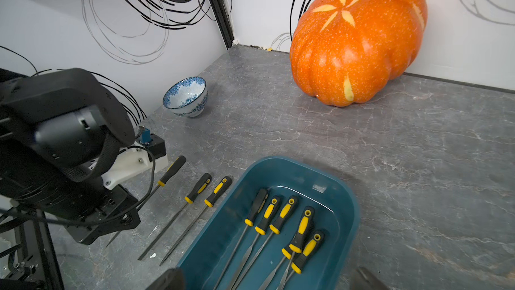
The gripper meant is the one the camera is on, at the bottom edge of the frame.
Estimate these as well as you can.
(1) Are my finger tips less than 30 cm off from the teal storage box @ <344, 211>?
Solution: Yes
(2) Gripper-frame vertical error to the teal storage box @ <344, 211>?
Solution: 7.5 cm down
